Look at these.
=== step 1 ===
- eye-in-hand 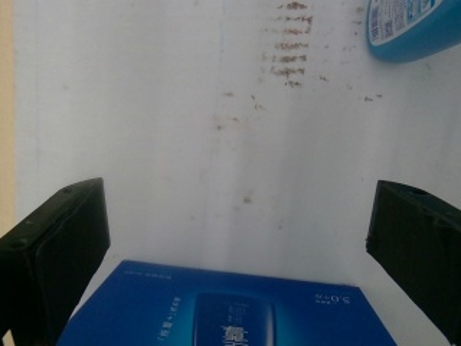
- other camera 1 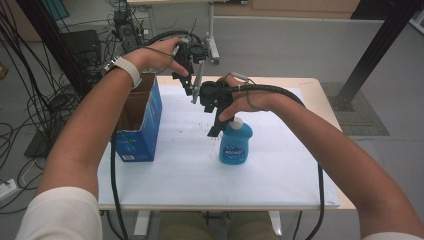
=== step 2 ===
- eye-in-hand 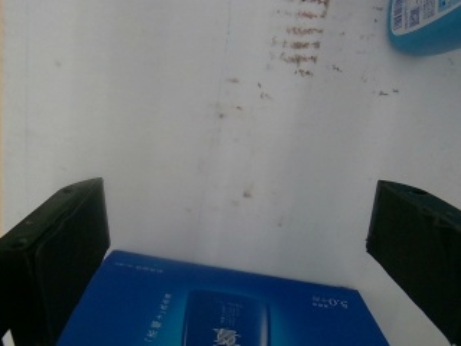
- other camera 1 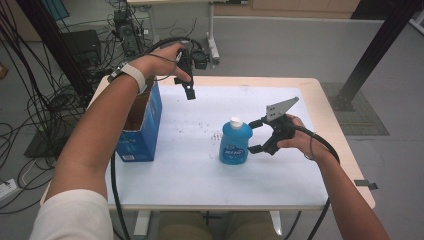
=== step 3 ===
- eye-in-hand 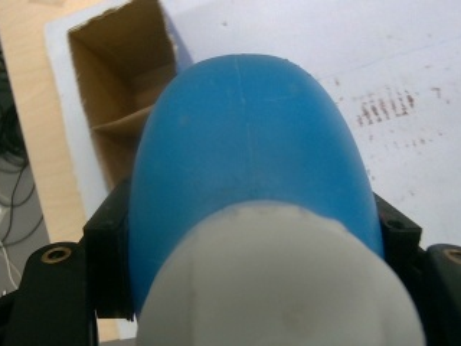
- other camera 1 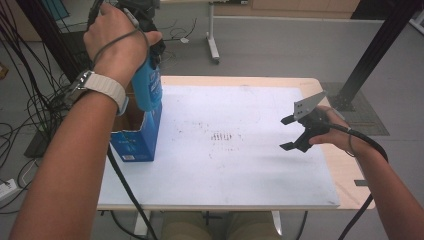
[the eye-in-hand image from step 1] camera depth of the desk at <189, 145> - 30.1 centimeters.
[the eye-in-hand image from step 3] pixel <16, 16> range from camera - 48.9 centimeters.
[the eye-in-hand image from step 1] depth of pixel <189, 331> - 22.7 centimeters.
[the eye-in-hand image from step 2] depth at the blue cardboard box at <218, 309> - 24.2 centimeters.
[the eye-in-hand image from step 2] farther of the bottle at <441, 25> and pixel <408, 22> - Pixel <408, 22>.
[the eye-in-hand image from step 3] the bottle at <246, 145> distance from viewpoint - 8.1 centimeters.
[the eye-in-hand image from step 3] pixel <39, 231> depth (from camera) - 121.1 centimeters.
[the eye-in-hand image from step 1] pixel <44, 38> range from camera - 28.6 centimeters.
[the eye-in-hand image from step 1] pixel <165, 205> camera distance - 31.3 centimeters.
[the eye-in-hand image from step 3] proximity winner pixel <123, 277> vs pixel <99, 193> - Pixel <123, 277>.
